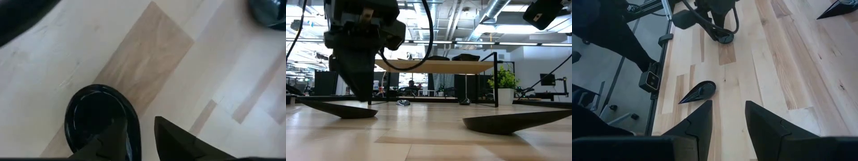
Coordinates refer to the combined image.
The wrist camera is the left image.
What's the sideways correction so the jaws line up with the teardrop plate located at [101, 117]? 26 millimeters left.
